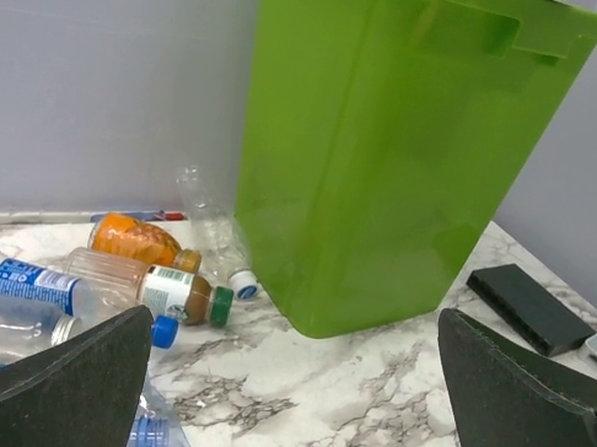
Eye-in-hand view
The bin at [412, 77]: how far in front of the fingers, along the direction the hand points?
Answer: 26.5 centimetres.
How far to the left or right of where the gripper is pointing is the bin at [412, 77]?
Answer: Right by 8.1 centimetres.
